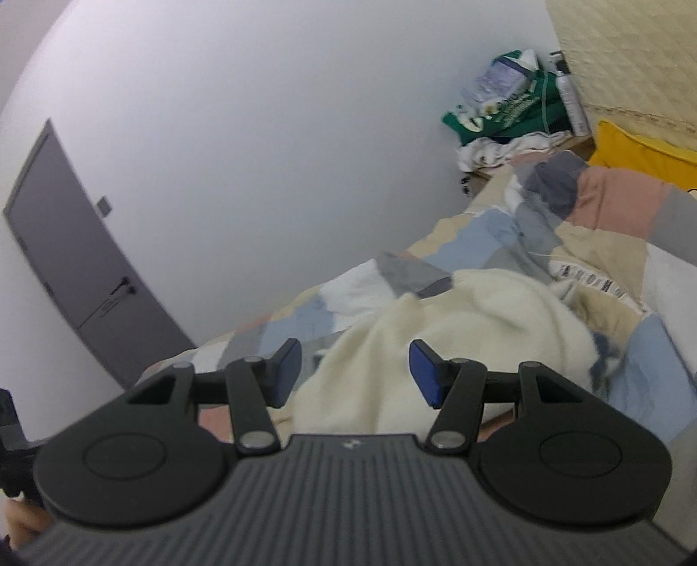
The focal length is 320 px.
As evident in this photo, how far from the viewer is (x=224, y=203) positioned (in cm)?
126.2

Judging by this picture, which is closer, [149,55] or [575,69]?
[575,69]

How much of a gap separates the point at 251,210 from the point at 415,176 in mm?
676

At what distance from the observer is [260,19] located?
90.4cm

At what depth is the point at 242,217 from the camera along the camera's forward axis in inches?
50.85

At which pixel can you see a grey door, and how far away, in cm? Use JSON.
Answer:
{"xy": [72, 269], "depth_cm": 141.2}

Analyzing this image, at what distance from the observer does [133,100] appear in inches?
40.30

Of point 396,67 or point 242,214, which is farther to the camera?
point 242,214

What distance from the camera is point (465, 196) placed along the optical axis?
125.3cm

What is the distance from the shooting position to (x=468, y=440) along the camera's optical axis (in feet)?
0.186

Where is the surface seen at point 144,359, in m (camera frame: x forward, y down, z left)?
(1.674, 0.472, 1.253)

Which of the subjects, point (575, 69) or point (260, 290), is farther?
point (260, 290)

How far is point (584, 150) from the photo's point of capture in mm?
733

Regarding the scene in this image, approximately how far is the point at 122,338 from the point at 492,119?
2.160 metres

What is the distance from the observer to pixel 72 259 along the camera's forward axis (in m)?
1.382

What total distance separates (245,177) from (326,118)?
399 millimetres

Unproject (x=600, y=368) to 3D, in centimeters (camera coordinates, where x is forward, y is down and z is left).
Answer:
(26.8, 9.5, -27.4)

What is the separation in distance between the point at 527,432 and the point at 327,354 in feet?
1.561
